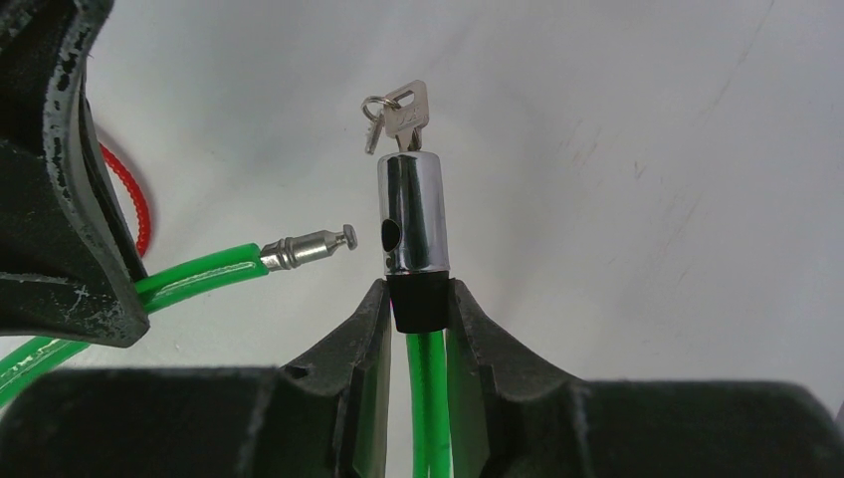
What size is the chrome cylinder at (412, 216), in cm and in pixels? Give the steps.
Actual size ≈ 3.9 cm
Edges: (407, 152), (417, 271)
Apparent size = sqrt((417 - 407)^2 + (271 - 152)^2) = 119 px
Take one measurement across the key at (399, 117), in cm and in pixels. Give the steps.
Actual size ≈ 1.7 cm
Edges: (384, 119), (428, 114)
Apparent size = sqrt((428 - 384)^2 + (119 - 114)^2) = 44 px
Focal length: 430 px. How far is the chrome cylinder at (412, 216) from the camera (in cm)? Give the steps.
Depth = focal length * actual size / apparent size = 430 * 3.9 / 119 = 14.1 cm
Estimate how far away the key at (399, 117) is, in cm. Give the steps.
Depth = focal length * actual size / apparent size = 430 * 1.7 / 44 = 16.6 cm
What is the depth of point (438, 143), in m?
0.257
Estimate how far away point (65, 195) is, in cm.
10.3
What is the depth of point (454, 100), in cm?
25.8
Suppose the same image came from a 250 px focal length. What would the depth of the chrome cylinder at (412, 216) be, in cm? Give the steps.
Depth = focal length * actual size / apparent size = 250 * 3.9 / 119 = 8.2 cm
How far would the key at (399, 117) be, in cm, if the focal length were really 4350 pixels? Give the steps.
Depth = focal length * actual size / apparent size = 4350 * 1.7 / 44 = 168.1 cm
